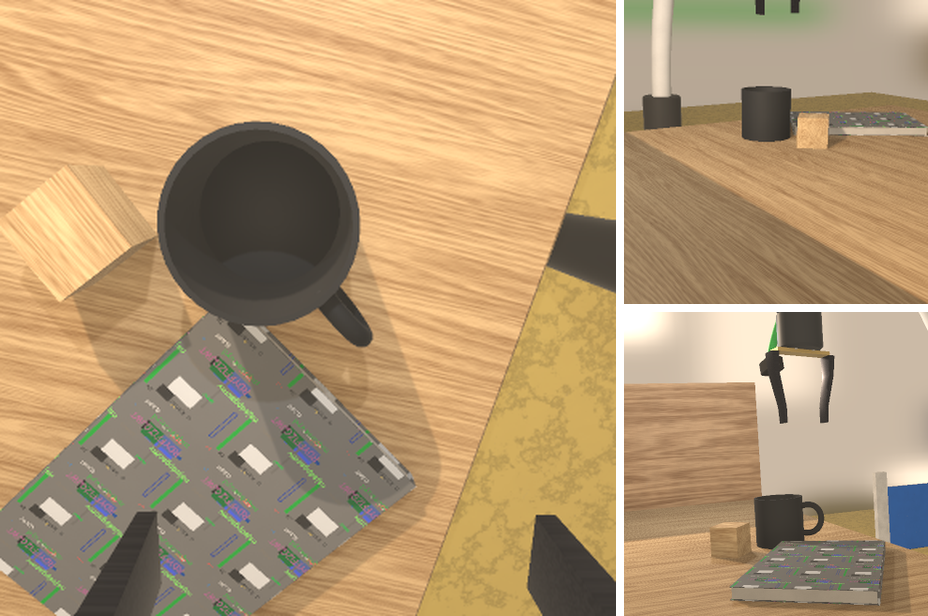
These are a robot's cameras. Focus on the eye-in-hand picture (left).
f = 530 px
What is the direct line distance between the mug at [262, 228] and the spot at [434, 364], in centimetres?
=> The distance is about 12.8 cm.
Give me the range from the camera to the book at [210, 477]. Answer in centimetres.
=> That's 31.4 cm.
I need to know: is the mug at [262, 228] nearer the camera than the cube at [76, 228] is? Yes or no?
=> no
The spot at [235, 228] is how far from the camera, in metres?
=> The spot at [235, 228] sits about 0.288 m away.
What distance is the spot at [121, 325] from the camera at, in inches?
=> Around 12.0 in.
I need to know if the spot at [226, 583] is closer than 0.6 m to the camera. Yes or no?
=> yes
